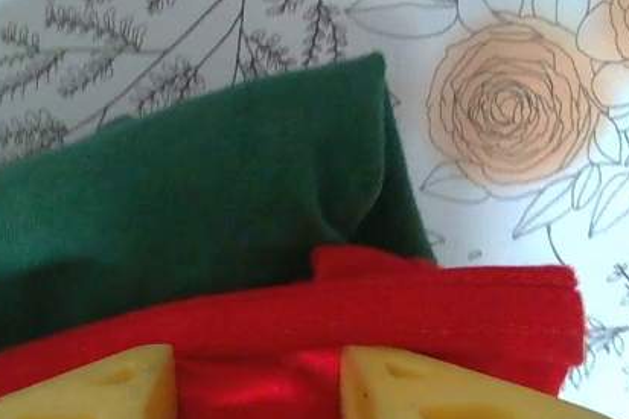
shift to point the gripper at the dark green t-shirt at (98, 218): left: 32 millimeters; up: 6 millimeters
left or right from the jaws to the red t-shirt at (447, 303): right
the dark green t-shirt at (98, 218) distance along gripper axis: 34 millimeters
